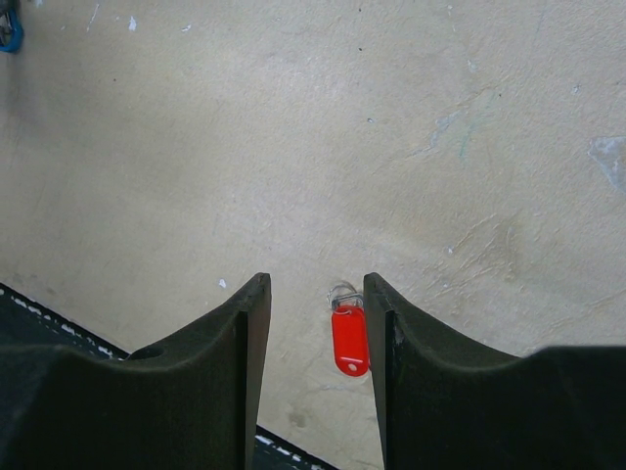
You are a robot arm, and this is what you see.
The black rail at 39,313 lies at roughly 0.318 meters from the camera.
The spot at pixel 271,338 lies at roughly 0.254 meters from the camera.
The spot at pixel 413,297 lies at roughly 0.217 meters from the camera.
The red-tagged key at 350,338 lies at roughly 0.231 meters from the camera.
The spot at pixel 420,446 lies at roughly 0.072 meters from the camera.
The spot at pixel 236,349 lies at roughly 0.086 meters from the camera.
